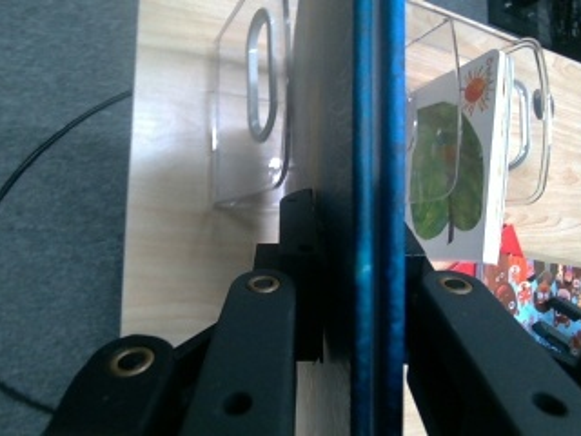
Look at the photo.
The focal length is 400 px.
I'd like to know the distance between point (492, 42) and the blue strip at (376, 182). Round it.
Straight-line distance, point (492, 42) to the blue strip at (376, 182): 35 cm.
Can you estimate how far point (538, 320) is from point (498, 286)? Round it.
From point (498, 286) to point (538, 320) it is 9 cm.
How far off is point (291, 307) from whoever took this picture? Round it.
From where the picture was taken, point (291, 307) is about 7 cm away.
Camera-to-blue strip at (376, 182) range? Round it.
The blue strip at (376, 182) has a depth from the camera of 7 cm.
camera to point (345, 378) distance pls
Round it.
The z-distance from the camera to point (345, 378) is 7 cm.
